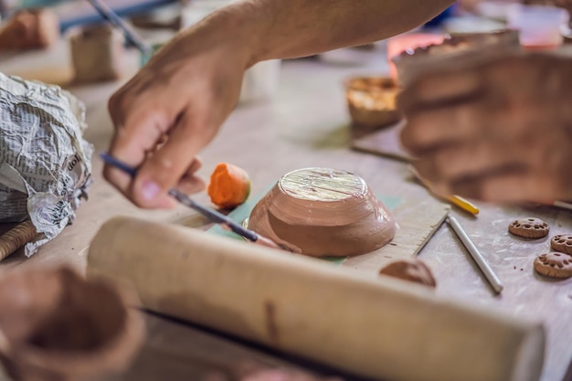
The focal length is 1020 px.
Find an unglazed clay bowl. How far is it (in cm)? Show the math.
Position in the image: (323, 214)
Edges: (254, 206), (393, 223)
Size in pixels = sqrt((393 - 254)^2 + (223 - 206)^2) = 140 px
Physical size ≈ 12.2 cm
Distance from the camera = focal length * physical size / size in pixels = 1020 * 12.2 / 140 = 88.9 cm
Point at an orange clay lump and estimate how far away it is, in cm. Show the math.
Position in the image: (228, 185)
Edges: (225, 208), (232, 164)
Size in pixels = sqrt((232 - 225)^2 + (208 - 164)^2) = 45 px
Physical size ≈ 4.3 cm
Distance from the camera = focal length * physical size / size in pixels = 1020 * 4.3 / 45 = 97.5 cm
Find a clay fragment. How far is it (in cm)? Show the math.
Position in the image: (410, 271)
Edges: (384, 267), (434, 278)
Size in pixels = sqrt((434 - 384)^2 + (278 - 267)^2) = 51 px
Physical size ≈ 3.9 cm
Distance from the camera = focal length * physical size / size in pixels = 1020 * 3.9 / 51 = 78.0 cm
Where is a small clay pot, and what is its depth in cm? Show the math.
Position in the image: (97, 53)
Edges: (96, 25), (98, 80)
Size in pixels = sqrt((98 - 96)^2 + (80 - 25)^2) = 55 px
Physical size ≈ 7.7 cm
Distance from the camera = focal length * physical size / size in pixels = 1020 * 7.7 / 55 = 142.8 cm
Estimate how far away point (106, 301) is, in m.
0.66
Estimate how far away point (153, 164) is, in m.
0.79
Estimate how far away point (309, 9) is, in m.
0.92
